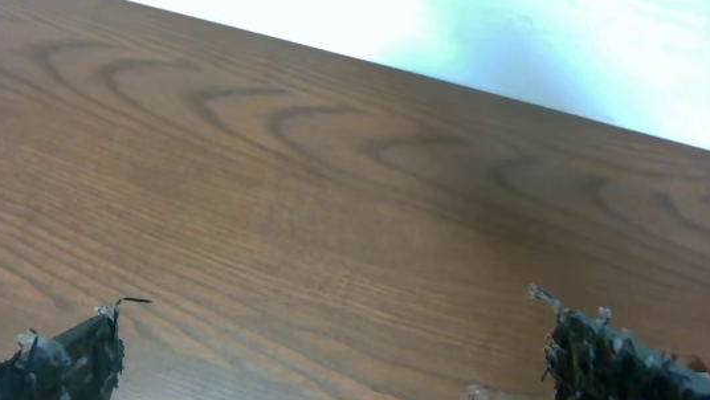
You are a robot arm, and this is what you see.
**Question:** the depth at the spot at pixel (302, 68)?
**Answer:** 19.1 inches

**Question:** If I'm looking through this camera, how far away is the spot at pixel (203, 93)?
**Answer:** 18.4 inches

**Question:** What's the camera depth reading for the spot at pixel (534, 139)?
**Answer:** 18.6 inches

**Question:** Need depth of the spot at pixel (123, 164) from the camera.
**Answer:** 17.1 inches

